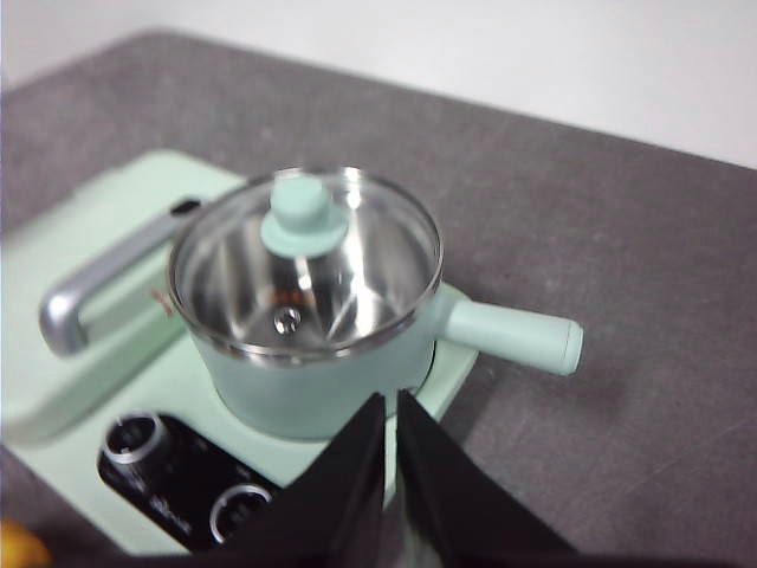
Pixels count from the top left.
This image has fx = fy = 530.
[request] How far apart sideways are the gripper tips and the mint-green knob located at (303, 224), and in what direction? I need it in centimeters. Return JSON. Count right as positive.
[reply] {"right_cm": -4.6}
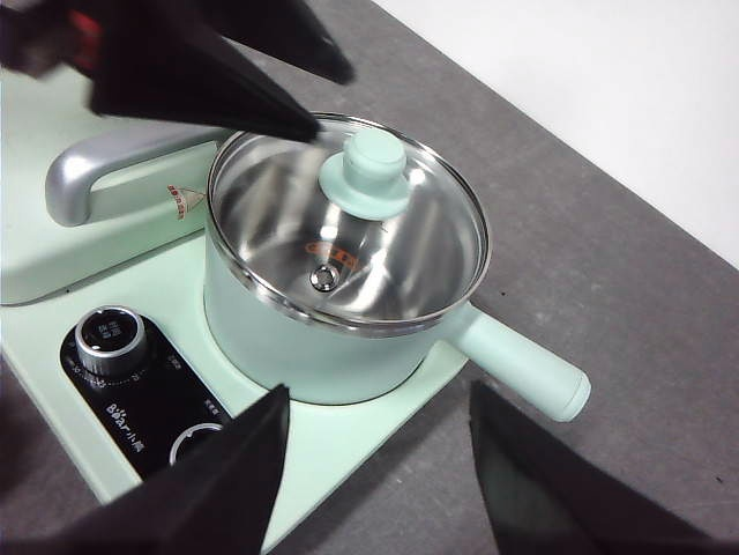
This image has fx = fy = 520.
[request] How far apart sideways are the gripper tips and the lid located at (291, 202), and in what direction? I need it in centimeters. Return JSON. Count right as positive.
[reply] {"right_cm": -5.1}
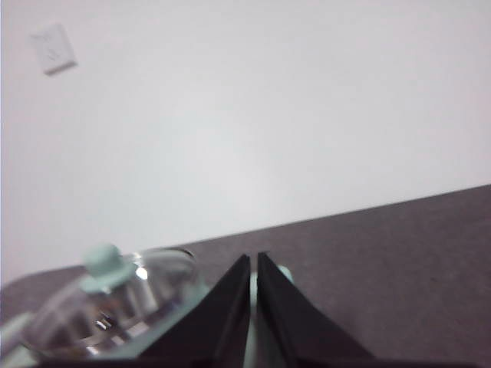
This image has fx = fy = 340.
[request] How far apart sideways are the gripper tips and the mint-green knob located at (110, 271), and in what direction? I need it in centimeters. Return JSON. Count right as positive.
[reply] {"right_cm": -12.8}
